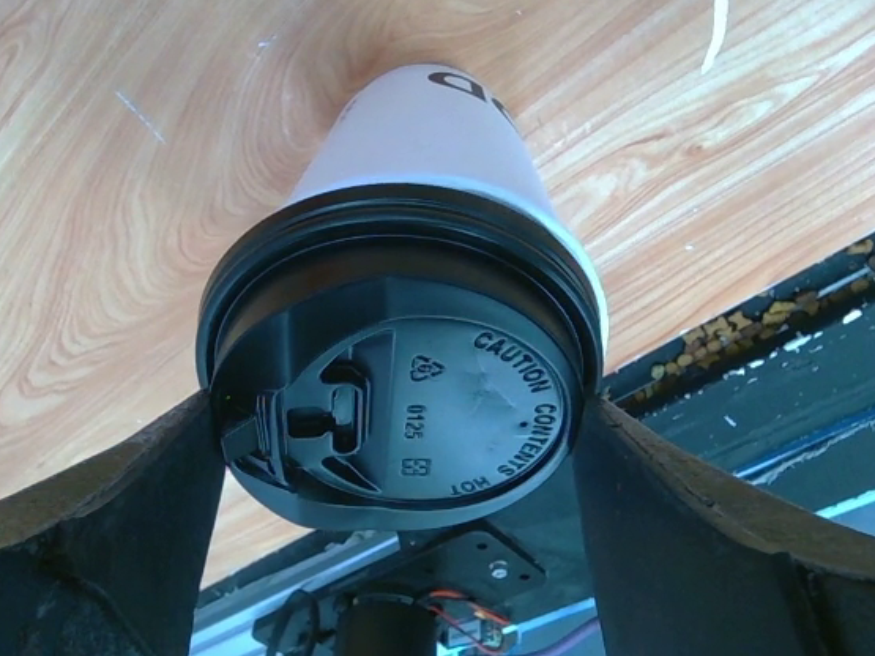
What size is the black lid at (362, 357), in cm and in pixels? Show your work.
Actual size ≈ 8.1 cm
Endpoints: (199, 357), (598, 357)
Size in pixels = 598 − 199 = 399 px
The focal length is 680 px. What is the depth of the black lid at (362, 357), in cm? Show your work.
Depth = focal length × actual size / size in pixels = 680 × 8.1 / 399 = 13.8 cm
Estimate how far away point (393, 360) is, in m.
0.130
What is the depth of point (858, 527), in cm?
36.6
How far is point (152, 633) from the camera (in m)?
0.101
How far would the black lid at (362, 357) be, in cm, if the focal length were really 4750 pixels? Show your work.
Depth = focal length × actual size / size in pixels = 4750 × 8.1 / 399 = 96.4 cm
